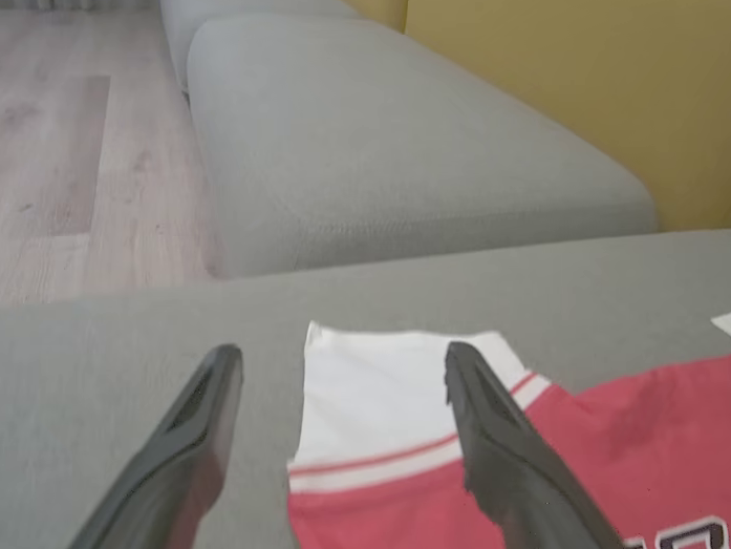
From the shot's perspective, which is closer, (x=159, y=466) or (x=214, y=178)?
(x=159, y=466)

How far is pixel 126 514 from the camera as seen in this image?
0.064 meters

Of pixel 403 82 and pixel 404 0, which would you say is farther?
pixel 404 0

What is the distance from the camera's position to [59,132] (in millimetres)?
1520

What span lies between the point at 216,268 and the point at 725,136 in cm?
86.0

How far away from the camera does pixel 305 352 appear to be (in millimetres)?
325

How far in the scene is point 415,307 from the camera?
38.1 centimetres

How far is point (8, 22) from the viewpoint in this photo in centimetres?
262.9

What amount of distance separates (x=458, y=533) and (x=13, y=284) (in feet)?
3.318

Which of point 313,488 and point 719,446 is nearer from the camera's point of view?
point 313,488

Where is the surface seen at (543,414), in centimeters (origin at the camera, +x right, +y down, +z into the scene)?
(10.0, 7.9, 28.6)

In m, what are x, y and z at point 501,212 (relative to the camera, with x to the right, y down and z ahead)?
(0.163, -0.074, 0.633)

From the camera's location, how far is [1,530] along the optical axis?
21.2 cm

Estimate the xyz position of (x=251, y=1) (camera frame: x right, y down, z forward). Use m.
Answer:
(-0.333, -0.788, 1.520)

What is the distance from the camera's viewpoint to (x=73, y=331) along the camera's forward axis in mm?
333

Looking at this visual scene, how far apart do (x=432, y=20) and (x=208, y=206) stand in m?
0.756

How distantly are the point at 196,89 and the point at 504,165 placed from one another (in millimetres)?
790

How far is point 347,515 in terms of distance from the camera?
23.4cm

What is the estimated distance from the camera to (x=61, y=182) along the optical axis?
1274 mm

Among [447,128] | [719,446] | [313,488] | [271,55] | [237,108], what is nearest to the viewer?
[313,488]

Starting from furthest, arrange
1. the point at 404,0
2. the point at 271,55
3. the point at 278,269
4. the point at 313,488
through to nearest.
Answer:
the point at 404,0 > the point at 271,55 > the point at 278,269 > the point at 313,488

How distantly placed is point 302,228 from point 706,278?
394mm

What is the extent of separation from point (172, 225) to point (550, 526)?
3.941 ft
